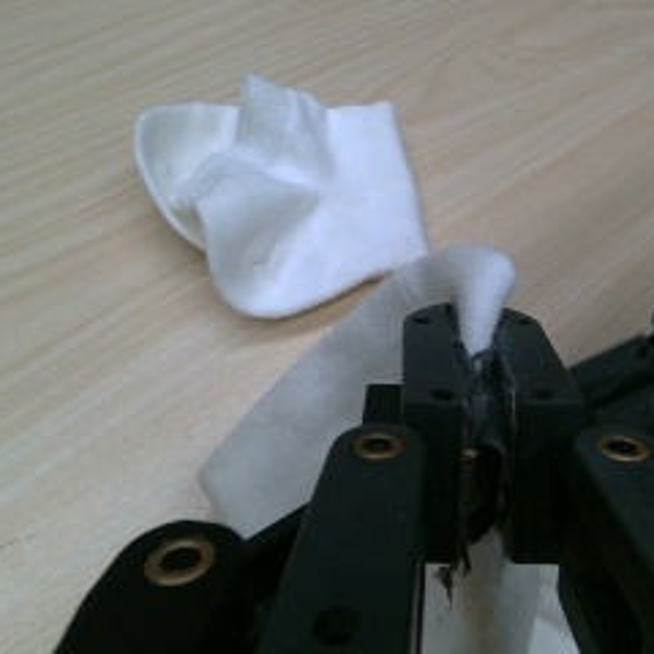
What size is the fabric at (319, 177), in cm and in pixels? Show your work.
Real size ≈ 8.7 cm
Endpoints: (177, 229), (403, 147)
Size in the image = √((403 − 177)² + (229 − 147)²) = 240 px
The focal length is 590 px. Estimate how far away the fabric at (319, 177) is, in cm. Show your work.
Distance from the camera = focal length × real size / size in the image = 590 × 8.7 / 240 = 21.4 cm
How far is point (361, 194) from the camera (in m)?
0.209
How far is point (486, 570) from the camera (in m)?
0.088
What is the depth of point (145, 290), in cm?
18.7
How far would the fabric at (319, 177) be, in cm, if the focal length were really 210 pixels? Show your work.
Distance from the camera = focal length × real size / size in the image = 210 × 8.7 / 240 = 7.6 cm
